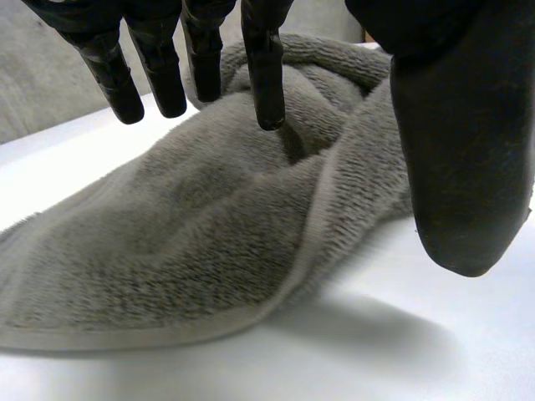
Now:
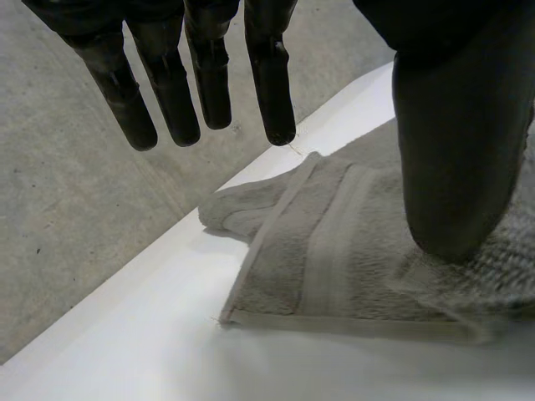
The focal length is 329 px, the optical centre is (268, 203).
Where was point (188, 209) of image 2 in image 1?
[35, 128]
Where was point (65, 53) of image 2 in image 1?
out of view
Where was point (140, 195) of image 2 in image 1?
out of view
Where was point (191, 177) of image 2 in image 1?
[46, 94]
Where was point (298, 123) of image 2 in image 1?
hidden
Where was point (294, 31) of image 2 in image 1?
out of view
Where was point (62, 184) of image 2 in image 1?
out of view
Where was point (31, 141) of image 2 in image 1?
out of view
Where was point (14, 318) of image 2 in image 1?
out of view
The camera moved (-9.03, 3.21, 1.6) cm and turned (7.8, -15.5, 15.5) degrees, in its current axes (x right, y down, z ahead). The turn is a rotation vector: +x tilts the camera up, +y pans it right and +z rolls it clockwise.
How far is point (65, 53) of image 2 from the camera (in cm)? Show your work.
Match in image 1: out of view, so can't triangulate
Depth by eye ≈ 52.5 cm
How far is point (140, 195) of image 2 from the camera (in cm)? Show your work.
Match in image 1: out of view, so can't triangulate
Depth by eye ≈ 57.9 cm
